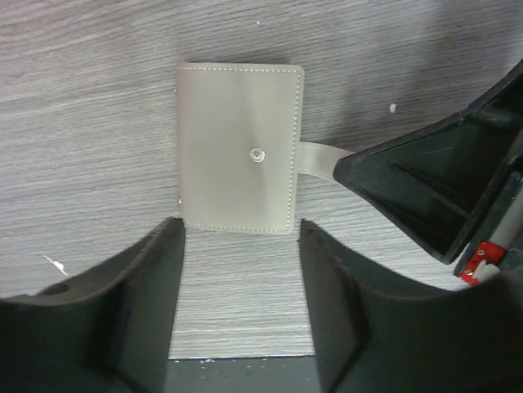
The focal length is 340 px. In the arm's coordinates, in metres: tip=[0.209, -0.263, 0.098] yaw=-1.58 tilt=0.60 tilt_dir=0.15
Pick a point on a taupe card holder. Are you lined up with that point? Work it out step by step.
Taupe card holder: at (243, 155)
Going straight down, the gripper lands at: (253, 186)
Gap right in the picture ≈ -0.006 m
Gap up in the picture ≈ 0.020 m
Picture right, in the arm's axes = (cos(yaw), sin(yaw)) = (cos(-1.58), sin(-1.58)) = (-0.009, -1.000)
Picture up, in the arm's axes = (-sin(yaw), cos(yaw)) = (1.000, -0.009)
Move = gap right · picture right + gap up · picture up = -0.006 · (-0.009, -1.000) + 0.020 · (1.000, -0.009) = (0.020, 0.006) m
New position = tip + move = (0.209, -0.263) + (0.020, 0.006) = (0.229, -0.257) m
Distance to move = √(0.020² + 0.006²) = 0.021 m
Lined up (within 0.02 m)? 0.021 ≥ 0.02, so no
